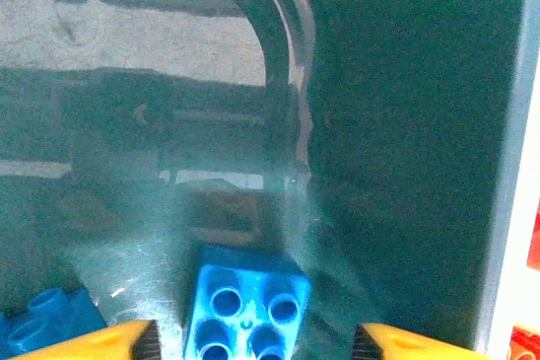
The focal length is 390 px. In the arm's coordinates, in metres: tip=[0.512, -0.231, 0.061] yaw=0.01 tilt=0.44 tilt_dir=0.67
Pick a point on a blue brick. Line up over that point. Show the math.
Blue brick: pixel (245, 305)
Where the gripper would land: (235, 309)
Offset right in the picture: about 0.003 m
Offset up in the picture: about 0.001 m
Picture right, in the arm's axes = (cos(yaw), sin(yaw)) = (cos(0.01), sin(0.01)) = (1.000, 0.010)
Picture up, in the arm's axes = (-sin(yaw), cos(yaw)) = (-0.010, 1.000)
Move = offset right * picture right + offset up * picture up = 0.003 * (1.000, 0.010) + 0.001 * (-0.010, 1.000) = (0.003, 0.001) m
Target = tip + move = (0.512, -0.231) + (0.003, 0.001) = (0.515, -0.230) m
Length of the move = sqrt(0.003^2 + 0.001^2) = 0.003 m
Lined up before moving (within 0.02 m)? 0.003 < 0.02, so yes
